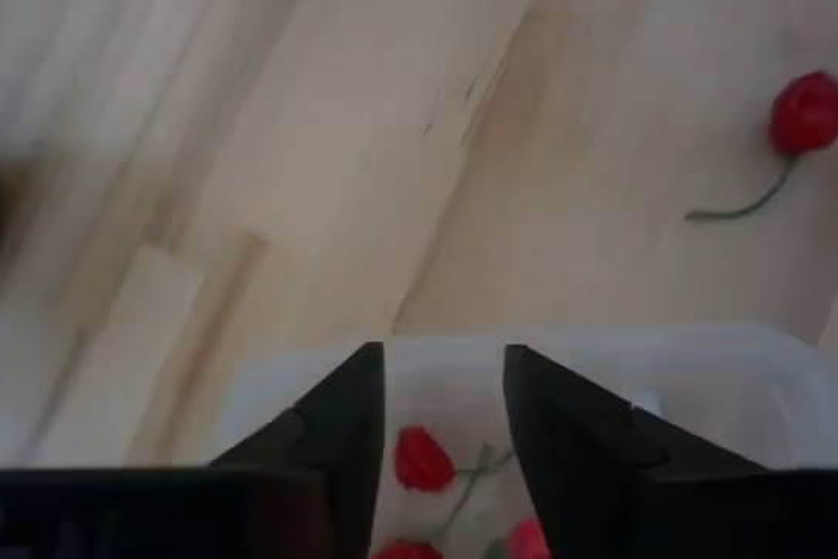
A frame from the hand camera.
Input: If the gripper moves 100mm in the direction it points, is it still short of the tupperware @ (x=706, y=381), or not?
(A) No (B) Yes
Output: A
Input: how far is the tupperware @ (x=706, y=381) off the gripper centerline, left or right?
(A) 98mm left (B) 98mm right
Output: B
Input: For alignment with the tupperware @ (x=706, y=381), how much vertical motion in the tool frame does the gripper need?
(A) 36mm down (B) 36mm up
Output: A
